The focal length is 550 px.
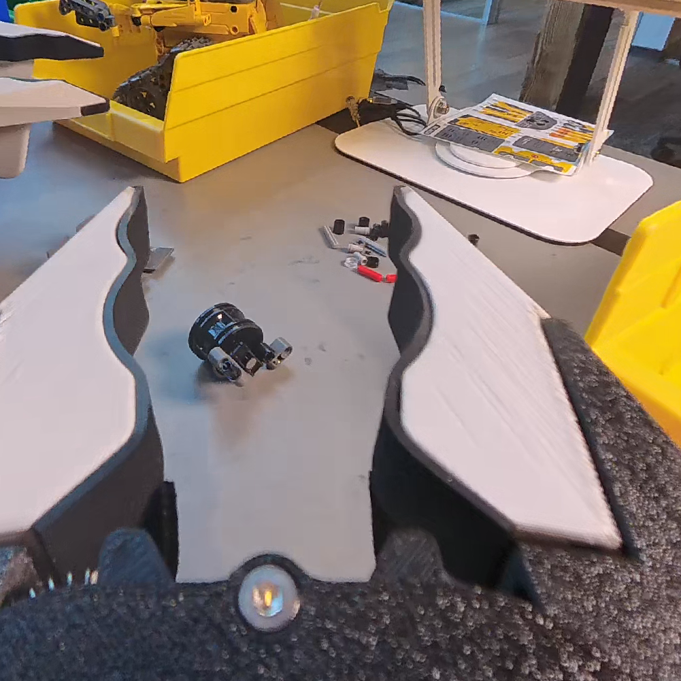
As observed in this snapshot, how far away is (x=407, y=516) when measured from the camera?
82 millimetres

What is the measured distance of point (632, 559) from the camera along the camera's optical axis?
6.8cm

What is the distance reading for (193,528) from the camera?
0.21 metres

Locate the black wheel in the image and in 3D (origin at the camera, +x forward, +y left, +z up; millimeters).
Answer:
(234, 340), at (252, 51, 2)

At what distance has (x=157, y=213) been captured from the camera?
0.36m

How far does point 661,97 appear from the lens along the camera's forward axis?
2682mm

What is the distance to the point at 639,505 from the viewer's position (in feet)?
0.24

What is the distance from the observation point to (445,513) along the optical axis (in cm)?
7.4

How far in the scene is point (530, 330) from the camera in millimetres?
94
